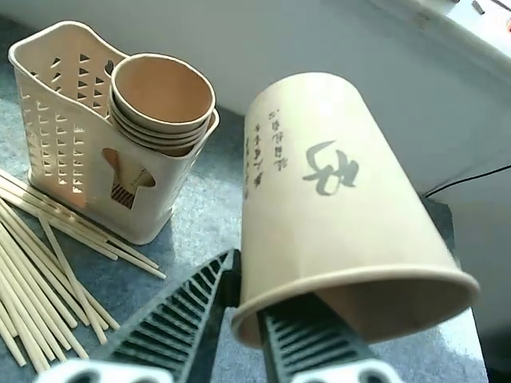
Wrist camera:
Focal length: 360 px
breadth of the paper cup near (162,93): 72 mm
